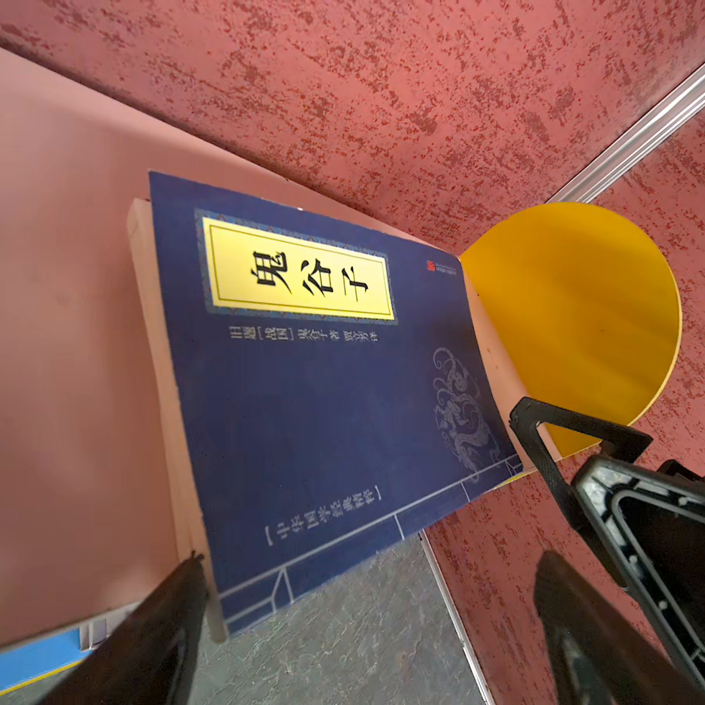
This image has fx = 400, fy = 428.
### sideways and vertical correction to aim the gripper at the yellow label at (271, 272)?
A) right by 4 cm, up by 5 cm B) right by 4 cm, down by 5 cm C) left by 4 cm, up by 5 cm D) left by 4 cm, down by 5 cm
C)

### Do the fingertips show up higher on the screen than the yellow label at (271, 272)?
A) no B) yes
A)

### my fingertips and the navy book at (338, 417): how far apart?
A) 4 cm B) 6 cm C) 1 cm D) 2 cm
B)

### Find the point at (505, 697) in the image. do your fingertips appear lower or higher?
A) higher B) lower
A)

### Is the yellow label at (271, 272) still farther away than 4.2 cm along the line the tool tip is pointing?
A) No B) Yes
B)

